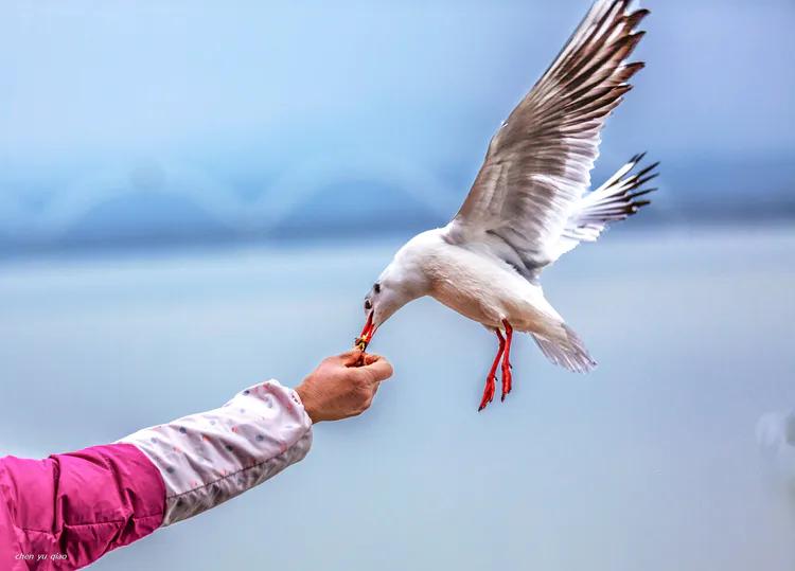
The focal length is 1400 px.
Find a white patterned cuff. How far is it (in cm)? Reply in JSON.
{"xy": [226, 448], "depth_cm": 157.7}
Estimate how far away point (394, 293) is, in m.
1.91
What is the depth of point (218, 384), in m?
2.23
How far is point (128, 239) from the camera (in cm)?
222.3
